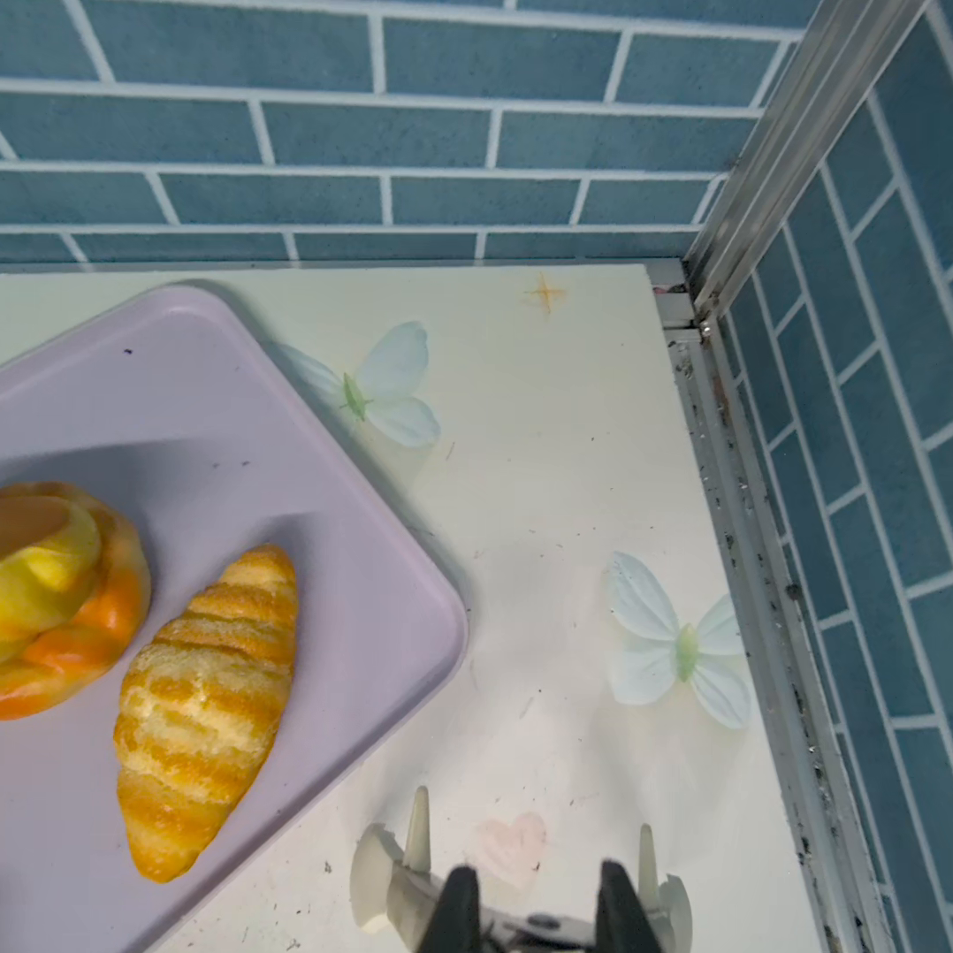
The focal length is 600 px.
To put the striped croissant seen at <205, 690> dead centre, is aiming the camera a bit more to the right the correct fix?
No.

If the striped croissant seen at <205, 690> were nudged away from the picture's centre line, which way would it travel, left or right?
Left.

